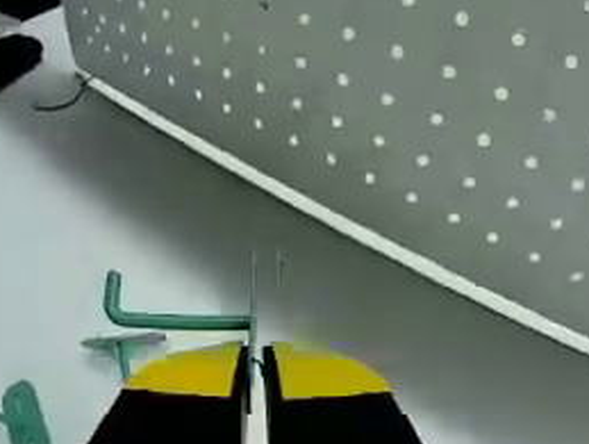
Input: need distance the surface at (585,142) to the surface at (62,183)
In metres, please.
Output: 0.317 metres
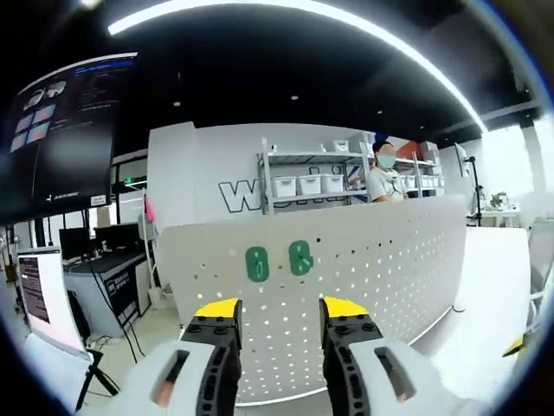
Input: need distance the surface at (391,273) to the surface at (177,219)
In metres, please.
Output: 2.583 metres
